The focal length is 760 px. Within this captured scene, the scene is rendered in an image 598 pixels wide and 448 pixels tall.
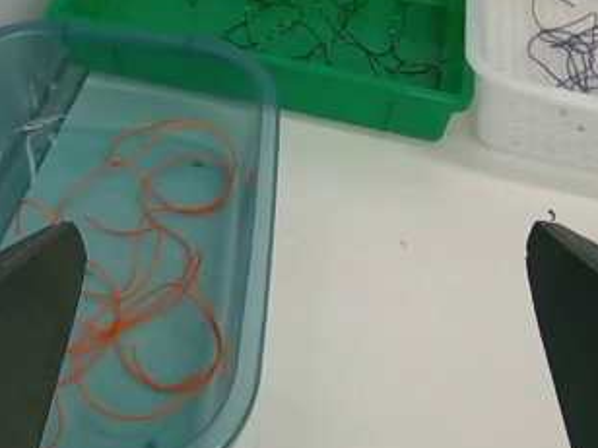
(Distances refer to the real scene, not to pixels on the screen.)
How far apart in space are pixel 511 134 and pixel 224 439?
1.223 feet

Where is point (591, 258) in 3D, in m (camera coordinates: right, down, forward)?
(0.045, 0.006, 0.119)

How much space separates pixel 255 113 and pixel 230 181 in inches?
2.53

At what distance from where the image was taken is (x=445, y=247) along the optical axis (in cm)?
60.4

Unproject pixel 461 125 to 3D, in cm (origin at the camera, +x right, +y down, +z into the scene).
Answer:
(14.5, -9.0, 69.7)

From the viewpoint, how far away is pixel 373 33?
2.505 feet

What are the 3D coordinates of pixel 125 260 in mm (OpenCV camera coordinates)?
(-130, 27, 561)

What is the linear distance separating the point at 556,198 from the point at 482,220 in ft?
0.25

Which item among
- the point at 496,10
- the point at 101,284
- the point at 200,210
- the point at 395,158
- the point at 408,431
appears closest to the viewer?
the point at 408,431

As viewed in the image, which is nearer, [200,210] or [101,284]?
[101,284]

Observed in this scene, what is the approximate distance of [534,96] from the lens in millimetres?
574

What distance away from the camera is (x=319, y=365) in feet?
1.73

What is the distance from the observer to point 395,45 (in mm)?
756

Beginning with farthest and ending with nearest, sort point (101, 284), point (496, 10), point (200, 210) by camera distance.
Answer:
point (496, 10) > point (200, 210) > point (101, 284)

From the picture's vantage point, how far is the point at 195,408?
0.50 metres

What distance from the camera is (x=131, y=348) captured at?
0.52m

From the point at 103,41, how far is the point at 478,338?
384mm

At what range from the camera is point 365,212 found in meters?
0.62

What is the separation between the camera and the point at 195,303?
0.54 m

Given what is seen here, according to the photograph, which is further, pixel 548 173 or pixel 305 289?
pixel 548 173

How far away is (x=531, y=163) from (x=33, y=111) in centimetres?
43.1

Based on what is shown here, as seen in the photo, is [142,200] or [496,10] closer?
[142,200]

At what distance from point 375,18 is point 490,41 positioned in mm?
121
